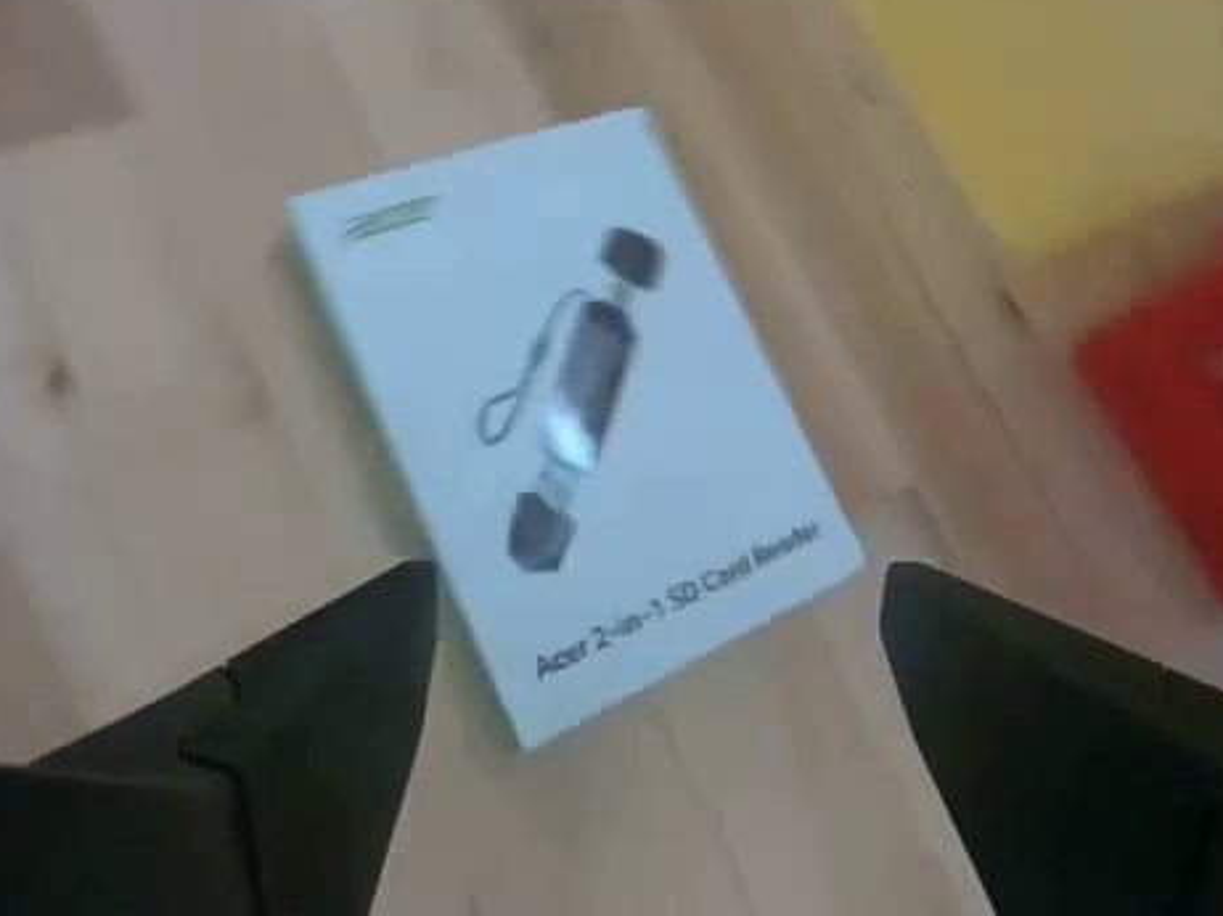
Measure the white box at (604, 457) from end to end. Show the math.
Physical size ≈ 11.4 cm
Opposite edges: (465, 151), (695, 657)
Size in pixels = √((695 − 465)² + (657 − 151)²) = 556 px
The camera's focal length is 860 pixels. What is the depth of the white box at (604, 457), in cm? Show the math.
Distance from the camera = focal length × physical size / size in pixels = 860 × 11.4 / 556 = 17.6 cm
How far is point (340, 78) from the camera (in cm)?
19.7
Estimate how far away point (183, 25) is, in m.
0.189
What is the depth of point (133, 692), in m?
0.154
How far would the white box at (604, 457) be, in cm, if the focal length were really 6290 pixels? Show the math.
Distance from the camera = focal length × physical size / size in pixels = 6290 × 11.4 / 556 = 129.0 cm
